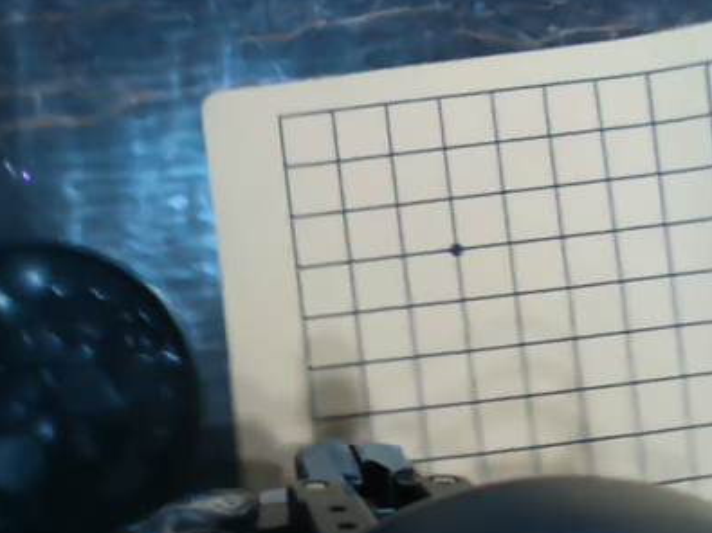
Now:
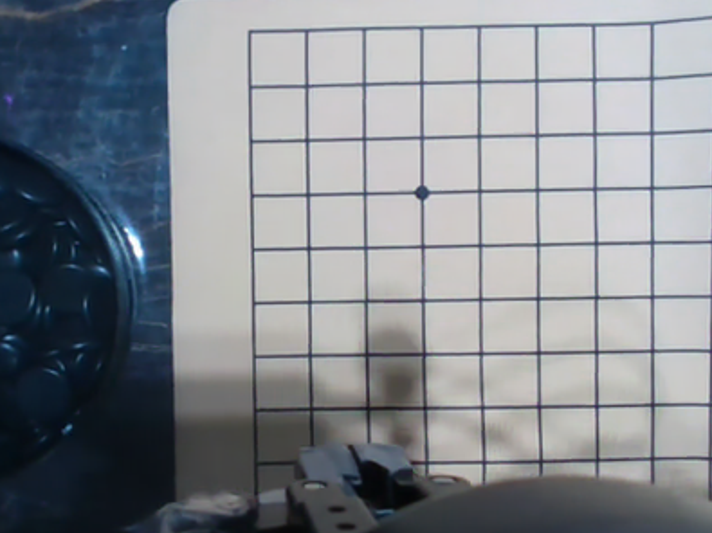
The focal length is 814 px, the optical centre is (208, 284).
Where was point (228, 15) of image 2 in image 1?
[257, 103]
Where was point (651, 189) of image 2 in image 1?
[665, 226]
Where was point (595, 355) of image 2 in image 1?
[633, 385]
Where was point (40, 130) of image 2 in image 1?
[90, 226]
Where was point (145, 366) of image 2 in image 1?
[212, 440]
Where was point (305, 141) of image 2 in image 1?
[342, 212]
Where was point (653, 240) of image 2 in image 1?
[672, 273]
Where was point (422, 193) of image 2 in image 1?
[457, 250]
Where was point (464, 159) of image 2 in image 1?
[491, 214]
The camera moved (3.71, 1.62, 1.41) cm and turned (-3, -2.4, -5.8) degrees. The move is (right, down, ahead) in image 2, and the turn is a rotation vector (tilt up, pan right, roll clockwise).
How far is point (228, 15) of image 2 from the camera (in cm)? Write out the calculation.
Same point in image 1: (257, 103)
Lens distortion: small
Corrected for the turn = (257, 103) rotated by (3, 2.4, 5.8) degrees = (313, 65)
Disparity in x = 313 - 228 = 85 px
Pixels from centre = 313 - 208 = 105 px
Depth = (focal length * move right - pixels from centre * move ahead) / disparity = (814 * 3.71 - 105 * 1.41) / 85 = (3019.94 - 148.05) / 85 = 2871.89 / 85 = 33.8 cm
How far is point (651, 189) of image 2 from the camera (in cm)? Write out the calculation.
Same point in image 1: (665, 226)
Lens distortion: small
Corrected for the turn = (665, 226) rotated by (3, 2.4, 5.8) degrees = (719, 231)
Disparity in x = 719 - 651 = 68 px
Pixels from centre = 719 - 208 = 511 px
Depth = (focal length * move right - pixels from centre * move ahead) / disparity = (814 * 3.71 - 511 * 1.41) / 68 = (3019.94 - 720.51) / 68 = 2299.43 / 68 = 33.8 cm
